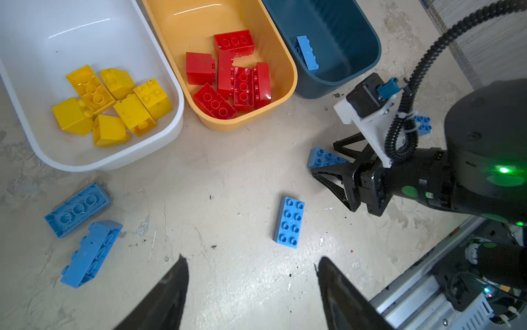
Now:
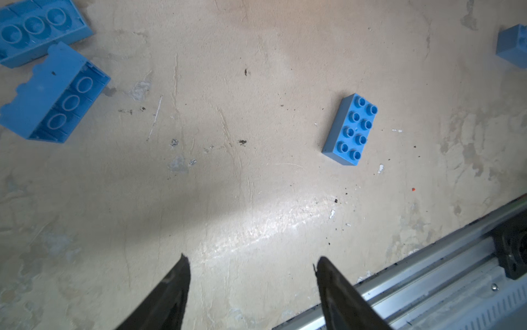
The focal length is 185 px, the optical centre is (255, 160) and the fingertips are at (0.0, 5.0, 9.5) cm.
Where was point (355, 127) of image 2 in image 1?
[290, 220]
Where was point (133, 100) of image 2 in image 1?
[138, 236]
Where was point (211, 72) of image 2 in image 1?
[187, 203]
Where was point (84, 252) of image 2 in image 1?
out of view
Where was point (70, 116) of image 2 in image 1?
[99, 259]
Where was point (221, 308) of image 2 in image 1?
out of view
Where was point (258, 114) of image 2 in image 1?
[222, 224]
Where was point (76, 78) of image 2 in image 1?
[105, 239]
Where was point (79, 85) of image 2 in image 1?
[105, 241]
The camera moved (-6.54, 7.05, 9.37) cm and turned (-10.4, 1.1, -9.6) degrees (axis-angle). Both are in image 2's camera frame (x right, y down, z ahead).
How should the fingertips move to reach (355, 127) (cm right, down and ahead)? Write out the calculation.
Same point in image 1: (290, 220)
Lens distortion: small
With the camera's turn undone = (290, 220) rotated by (10.4, -1.1, 9.6) degrees = (278, 189)
Disparity in x = 278 - 355 = -77 px
Pixels from centre = 278 - 255 = 23 px
Depth = (focal length · move right - pixels from centre · move ahead) / disparity = (185 · (-6.54) - 23 · 9.37) / (-77) = (-1209.9 - 215.51) / (-77) = -1425.41 / (-77) = 18.5 cm
Right of the camera = (x - centre x) · depth / focal length = (355 - 255) · 18.5 / 185 = 10.0 cm
Down from the camera = (y - centre y) · depth / focal length = (127 - 160) · 18.5 / 185 = -3.3 cm
Offset = (right, down, depth) - fingertips = (10.0, -3.3, 18.5) - (0.0, 5.0, 9.5) = (10.0, -8.3, 9.0) cm
Would the fingertips close on that exact spot? no
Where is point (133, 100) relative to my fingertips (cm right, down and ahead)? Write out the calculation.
Same point in image 1: (138, 236)
Lens distortion: small, but non-square pixels can throw off triangulation
Estimated depth ≈ 16.0 cm
Right of the camera ≈ -10.6 cm
Down from the camera ≈ -4.9 cm
Offset = (right, down, depth) - fingertips = (-10.6, -4.9, 16.0) - (0.0, 5.0, 9.5) = (-10.6, -9.9, 6.5) cm
Would the fingertips close on that exact spot? no
